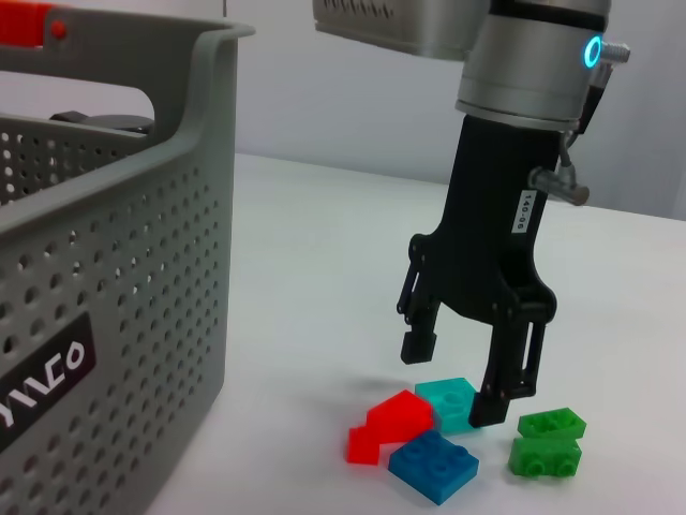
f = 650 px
For this image, determine the depth of the spot at (342, 188). Give it in metres.
0.746m.
If I'm looking through this camera, how far away is the spot at (18, 86), in metres?
0.857m.
distance from camera to the teal block at (449, 400), in metres?
0.357m.
Can you tell how far the spot at (597, 445) is from the camera, in metres?
0.349m.
The spot at (61, 232) is it farther from camera than the spot at (289, 28)? Return a boolean.
False
How far is the teal block at (449, 400) from the spot at (597, 445), in metres?
0.080m.
The spot at (623, 376) or the spot at (349, 89), which one's closer?
The spot at (623, 376).
